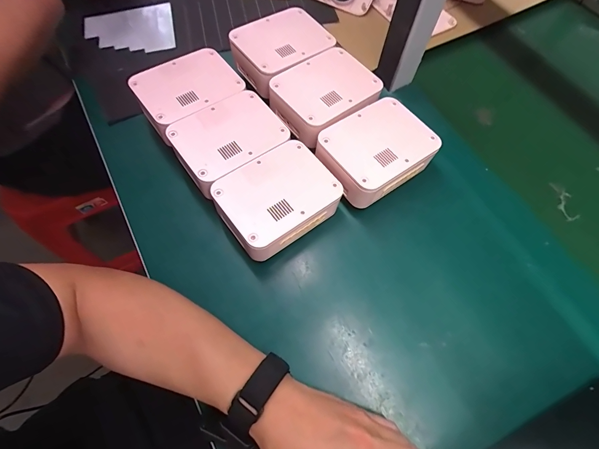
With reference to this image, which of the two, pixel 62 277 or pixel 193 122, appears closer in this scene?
pixel 62 277

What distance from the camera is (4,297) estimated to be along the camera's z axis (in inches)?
9.67

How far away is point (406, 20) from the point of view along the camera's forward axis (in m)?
0.383

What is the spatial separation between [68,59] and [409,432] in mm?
703

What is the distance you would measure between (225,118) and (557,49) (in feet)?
2.286

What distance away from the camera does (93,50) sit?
52.5 cm

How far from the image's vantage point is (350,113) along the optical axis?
39.9cm

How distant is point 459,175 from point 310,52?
10.11 inches

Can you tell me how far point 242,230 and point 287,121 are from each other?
0.173m

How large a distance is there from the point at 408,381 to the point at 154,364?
0.255 metres

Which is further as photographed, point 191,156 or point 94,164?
point 94,164

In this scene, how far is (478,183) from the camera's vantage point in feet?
1.370

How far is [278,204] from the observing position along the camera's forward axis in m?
0.352

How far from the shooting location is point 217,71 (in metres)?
0.429

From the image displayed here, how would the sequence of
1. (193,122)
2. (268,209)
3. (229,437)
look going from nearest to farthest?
(229,437) → (268,209) → (193,122)

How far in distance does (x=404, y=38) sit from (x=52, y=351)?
494 millimetres

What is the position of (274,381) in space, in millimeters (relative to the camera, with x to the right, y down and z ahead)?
(-22, 137, 282)

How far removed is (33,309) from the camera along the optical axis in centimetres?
26.0

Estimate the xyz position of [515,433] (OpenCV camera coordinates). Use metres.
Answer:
(0.207, 0.200, 0.309)

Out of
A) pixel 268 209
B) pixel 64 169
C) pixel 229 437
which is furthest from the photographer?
pixel 64 169

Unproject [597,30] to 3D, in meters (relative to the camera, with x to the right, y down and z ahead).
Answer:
(0.562, -0.365, 0.608)

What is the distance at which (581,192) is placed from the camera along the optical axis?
42.3cm
